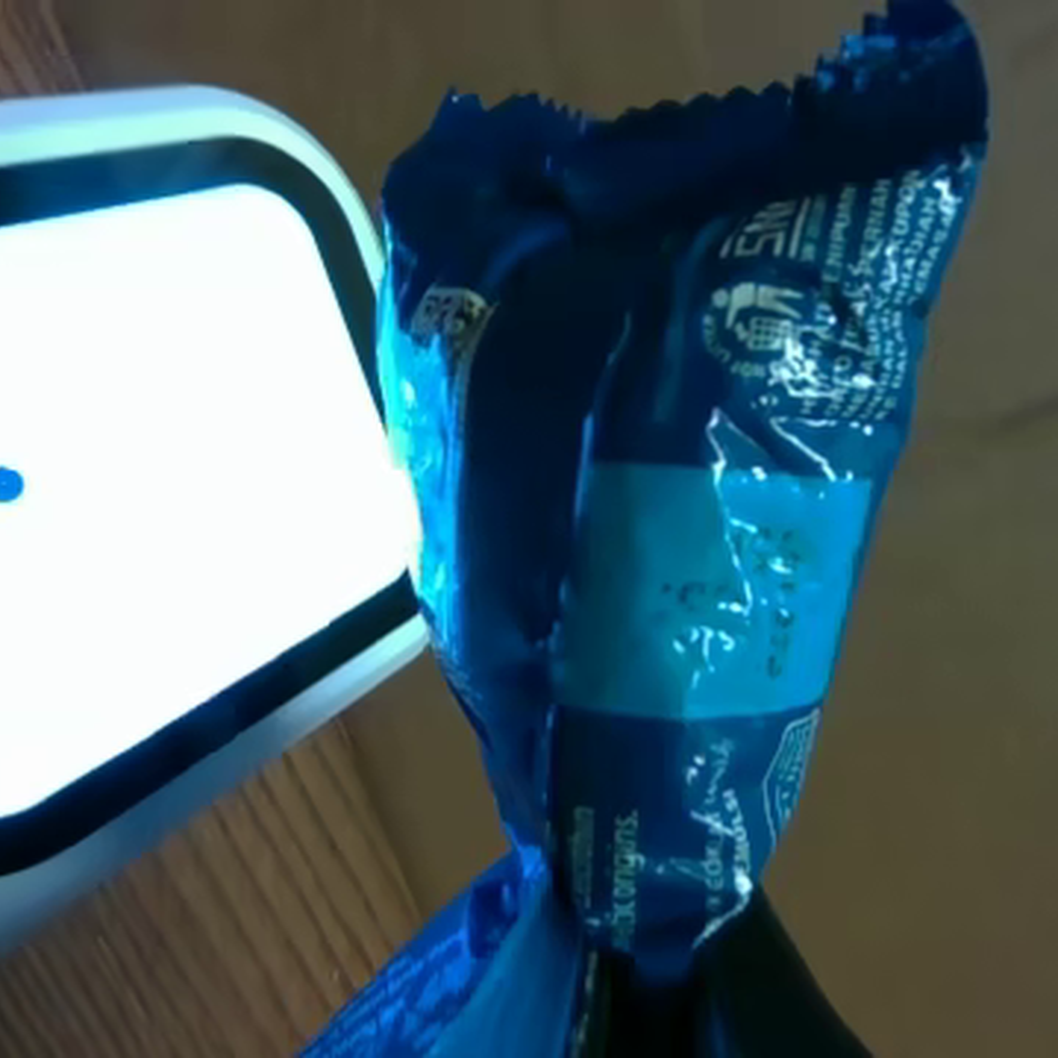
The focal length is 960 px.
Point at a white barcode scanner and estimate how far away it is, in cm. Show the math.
Pixel: (42, 530)
Edge pixels: (70, 95), (70, 897)
Apparent size = 897 - 95 = 802 px
True size ≈ 9.3 cm
Depth = focal length × true size / apparent size = 960 × 9.3 / 802 = 11.1 cm
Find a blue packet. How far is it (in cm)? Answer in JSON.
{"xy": [689, 530], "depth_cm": 6.1}
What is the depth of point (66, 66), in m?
0.205
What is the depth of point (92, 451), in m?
0.109
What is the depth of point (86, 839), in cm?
10.9
